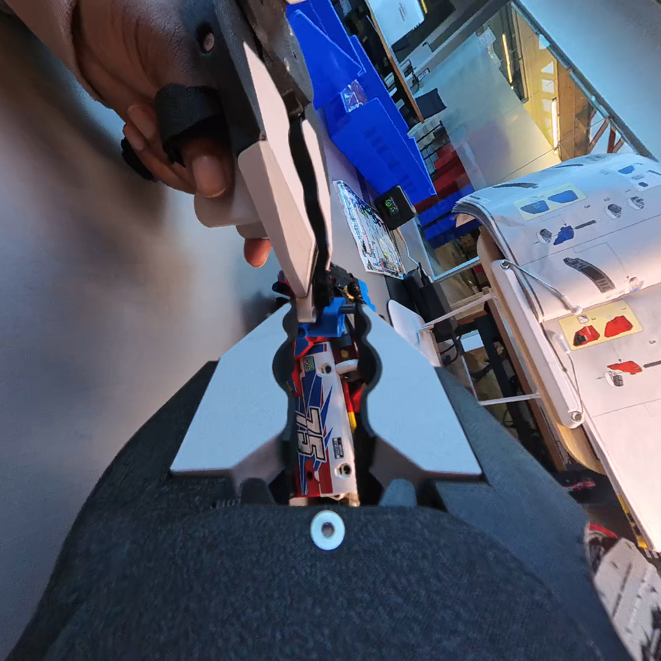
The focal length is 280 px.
camera-to-spot at [572, 155] distance	3.562 m.
which nearer the spot at [254, 23] or the spot at [324, 385]	The spot at [254, 23].
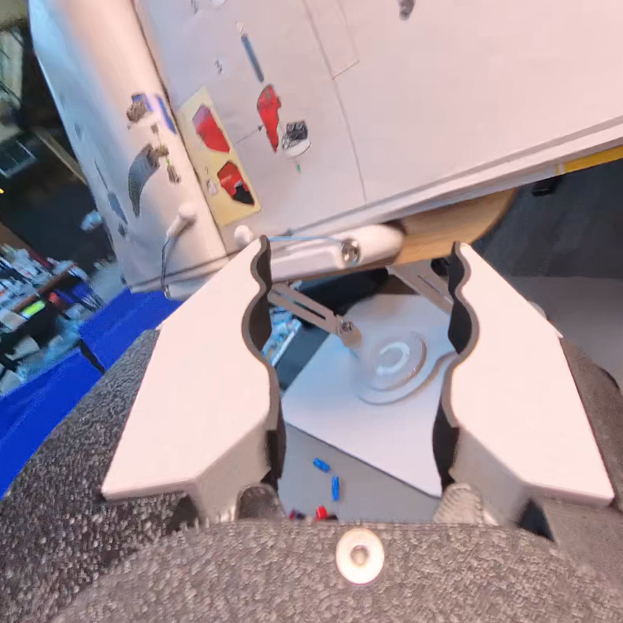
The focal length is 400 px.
camera-to-spot at [596, 241] distance	1.103 m.
which nearer the spot at [138, 481] or the spot at [362, 54]	The spot at [138, 481].
